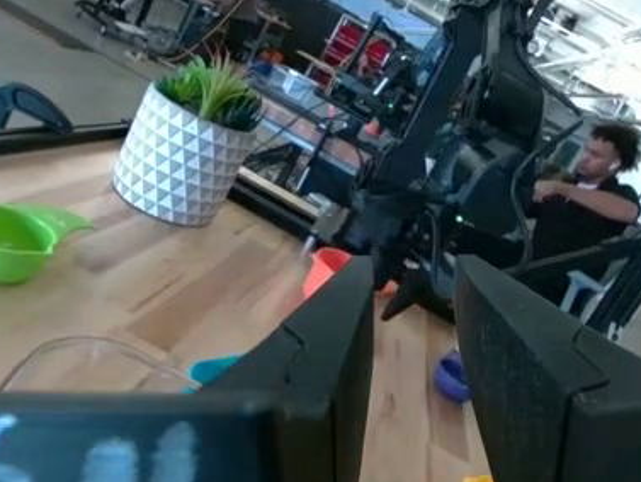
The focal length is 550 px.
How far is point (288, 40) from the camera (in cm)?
505.4
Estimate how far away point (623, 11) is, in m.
4.70
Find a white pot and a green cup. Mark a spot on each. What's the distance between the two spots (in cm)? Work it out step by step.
White pot: at (182, 154), depth: about 59.7 cm
Green cup: at (12, 234), depth: about 42.5 cm
Gap in the image plane: about 10.4 cm
Depth gap = 59.7 - 42.5 = 17.2 cm
Total distance = sqrt(gap in the image plane^2 + depth gap^2) = sqrt(10.4^2 + 17.2^2) = 20.1 cm
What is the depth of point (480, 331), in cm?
8.6
